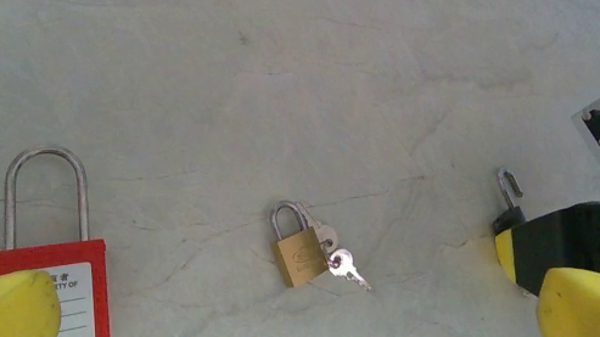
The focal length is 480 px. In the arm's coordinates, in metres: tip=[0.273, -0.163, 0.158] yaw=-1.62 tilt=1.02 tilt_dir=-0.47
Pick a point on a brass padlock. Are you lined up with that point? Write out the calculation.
Brass padlock: at (302, 260)
Where the gripper would land if lowered straight down: (110, 318)
Offset right in the image ≈ 0.090 m
Offset up in the image ≈ 0.028 m
Image right, in the arm's axes = (cos(yaw), sin(yaw)) = (cos(-1.62), sin(-1.62)) = (-0.049, -0.999)
Image up, in the arm's axes = (-sin(yaw), cos(yaw)) = (0.999, -0.049)
Move = offset right × image right + offset up × image up = 0.090 × (-0.049, -0.999) + 0.028 × (0.999, -0.049) = (0.024, -0.091) m
Goal = tip + move = (0.273, -0.163) + (0.024, -0.091) = (0.297, -0.254) m
Distance to move = √(0.024² + (-0.091)²) = 0.094 m
Lined up (within 0.02 m)? 0.094 ≥ 0.02, so no
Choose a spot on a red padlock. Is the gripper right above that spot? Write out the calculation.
Red padlock: at (74, 265)
Where the gripper would land if lowered straight down: (110, 318)
Offset right in the image ≈ -0.021 m
Offset up in the image ≈ 0.017 m
Image right, in the arm's axes = (cos(yaw), sin(yaw)) = (cos(-1.62), sin(-1.62)) = (-0.049, -0.999)
Image up, in the arm's axes = (-sin(yaw), cos(yaw)) = (0.999, -0.049)
Move = offset right × image right + offset up × image up = -0.021 × (-0.049, -0.999) + 0.017 × (0.999, -0.049) = (0.018, 0.020) m
Goal = tip + move = (0.273, -0.163) + (0.018, 0.020) = (0.291, -0.143) m
Distance to move = √(0.018² + 0.020²) = 0.027 m
Lined up (within 0.02 m)? 0.027 ≥ 0.02, so no
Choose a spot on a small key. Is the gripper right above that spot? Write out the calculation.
Small key: at (342, 267)
Where the gripper would land if lowered straight down: (110, 318)
Offset right in the image ≈ 0.121 m
Offset up in the image ≈ 0.028 m
Image right, in the arm's axes = (cos(yaw), sin(yaw)) = (cos(-1.62), sin(-1.62)) = (-0.049, -0.999)
Image up, in the arm's axes = (-sin(yaw), cos(yaw)) = (0.999, -0.049)
Move = offset right × image right + offset up × image up = 0.121 × (-0.049, -0.999) + 0.028 × (0.999, -0.049) = (0.022, -0.122) m
Goal = tip + move = (0.273, -0.163) + (0.022, -0.122) = (0.295, -0.285) m
Distance to move = √(0.022² + (-0.122)²) = 0.124 m
Lined up (within 0.02 m)? 0.124 ≥ 0.02, so no
